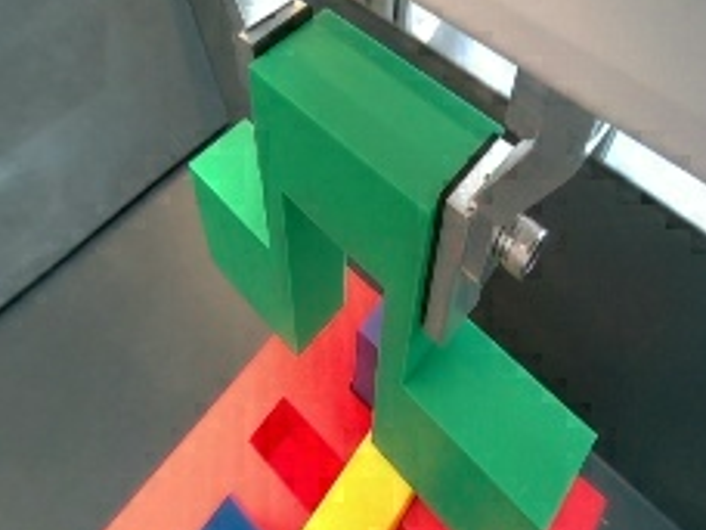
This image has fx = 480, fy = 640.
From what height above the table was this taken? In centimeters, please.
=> about 35.5 cm
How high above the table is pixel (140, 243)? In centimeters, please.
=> about 0.0 cm
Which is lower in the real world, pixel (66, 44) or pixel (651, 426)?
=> pixel (651, 426)
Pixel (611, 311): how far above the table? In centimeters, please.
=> about 10.1 cm
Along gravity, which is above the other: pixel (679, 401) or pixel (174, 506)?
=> pixel (679, 401)
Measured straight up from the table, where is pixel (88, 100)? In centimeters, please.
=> about 6.1 cm
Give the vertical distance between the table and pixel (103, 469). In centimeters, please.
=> about 0.0 cm
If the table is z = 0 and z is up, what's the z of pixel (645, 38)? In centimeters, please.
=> about 32.1 cm
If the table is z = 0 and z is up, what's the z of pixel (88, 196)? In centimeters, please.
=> about 2.1 cm
